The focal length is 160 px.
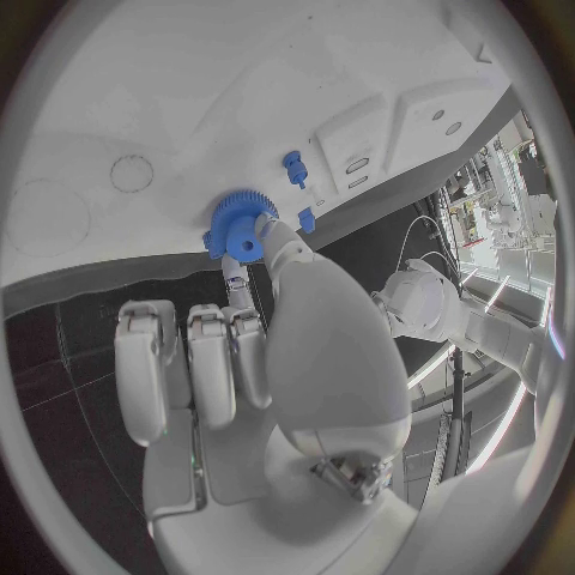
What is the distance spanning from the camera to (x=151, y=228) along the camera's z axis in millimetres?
100

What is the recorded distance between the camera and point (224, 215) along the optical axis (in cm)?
11.8

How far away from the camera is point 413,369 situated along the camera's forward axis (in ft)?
3.22

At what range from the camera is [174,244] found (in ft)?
0.47

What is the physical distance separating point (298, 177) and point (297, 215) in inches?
4.78

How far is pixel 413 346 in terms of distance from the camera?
0.96 metres

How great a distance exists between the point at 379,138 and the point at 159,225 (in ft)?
0.61

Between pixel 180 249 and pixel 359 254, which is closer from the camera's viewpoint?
pixel 180 249

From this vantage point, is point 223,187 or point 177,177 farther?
point 223,187

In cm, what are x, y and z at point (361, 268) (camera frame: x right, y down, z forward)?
(44.1, -8.0, 83.2)

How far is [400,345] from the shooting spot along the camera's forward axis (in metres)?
0.96

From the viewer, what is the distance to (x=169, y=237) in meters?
0.13

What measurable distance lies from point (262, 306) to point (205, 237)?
0.86 m

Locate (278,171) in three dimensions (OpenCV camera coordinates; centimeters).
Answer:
(-0.2, -7.3, 11.6)

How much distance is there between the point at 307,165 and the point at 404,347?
131.0cm

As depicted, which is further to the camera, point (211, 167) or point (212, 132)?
point (211, 167)

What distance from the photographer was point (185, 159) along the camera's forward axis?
2.67 inches
